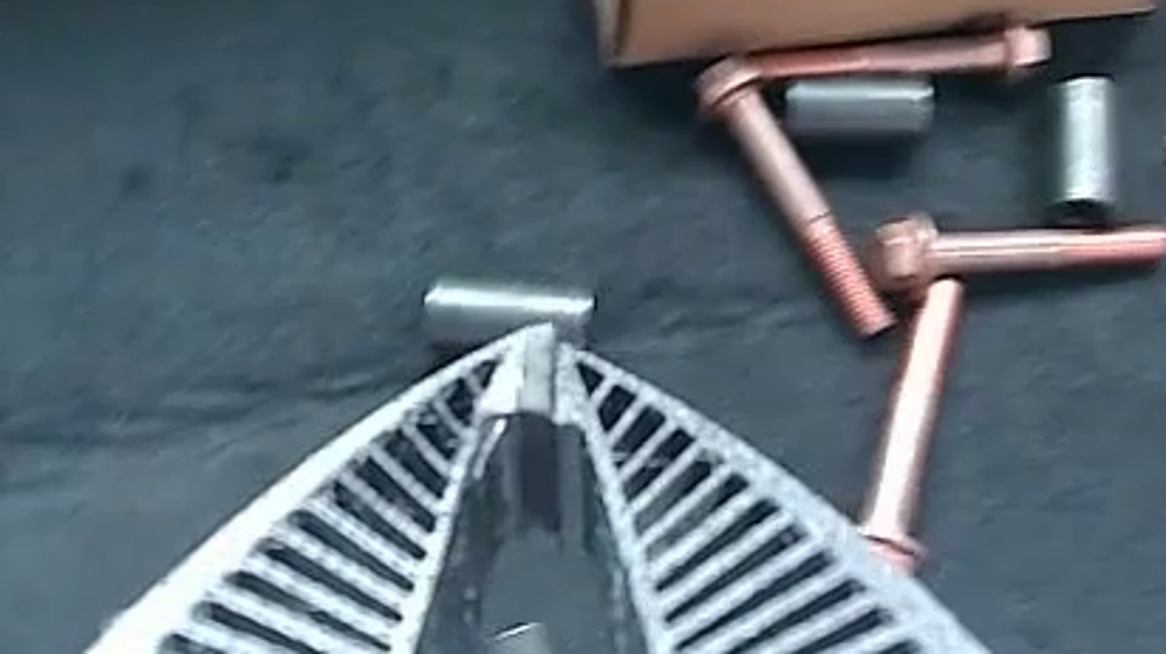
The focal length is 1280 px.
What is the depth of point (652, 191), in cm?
29.2
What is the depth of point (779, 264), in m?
0.29
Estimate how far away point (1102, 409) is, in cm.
28.2
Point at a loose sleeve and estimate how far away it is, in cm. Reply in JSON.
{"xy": [508, 304], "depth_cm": 26.3}
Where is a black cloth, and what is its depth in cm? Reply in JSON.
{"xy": [125, 46], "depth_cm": 27.2}
